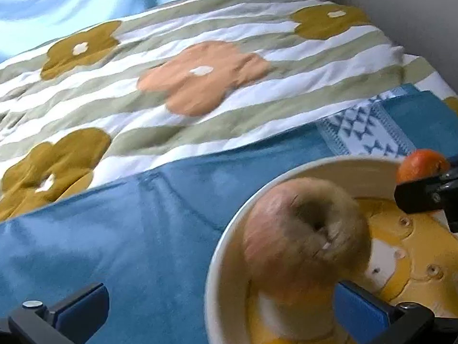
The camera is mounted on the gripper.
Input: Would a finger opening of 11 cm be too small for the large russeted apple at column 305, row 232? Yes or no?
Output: No
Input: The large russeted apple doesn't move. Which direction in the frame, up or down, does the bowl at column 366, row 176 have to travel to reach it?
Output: Down
